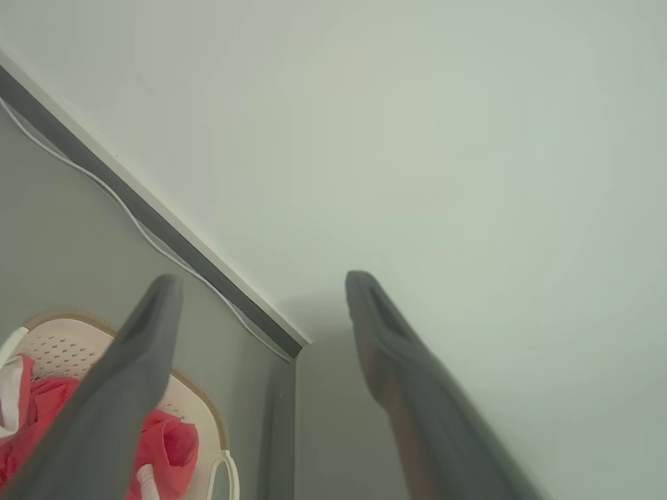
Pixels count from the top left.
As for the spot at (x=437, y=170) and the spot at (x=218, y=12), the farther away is the spot at (x=437, y=170).
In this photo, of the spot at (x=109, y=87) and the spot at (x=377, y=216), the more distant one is the spot at (x=377, y=216).
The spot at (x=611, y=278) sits 0.89 m from the camera.
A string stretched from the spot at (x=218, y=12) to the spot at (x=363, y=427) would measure 0.67 m.
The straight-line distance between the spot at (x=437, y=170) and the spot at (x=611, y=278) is 0.45 m.
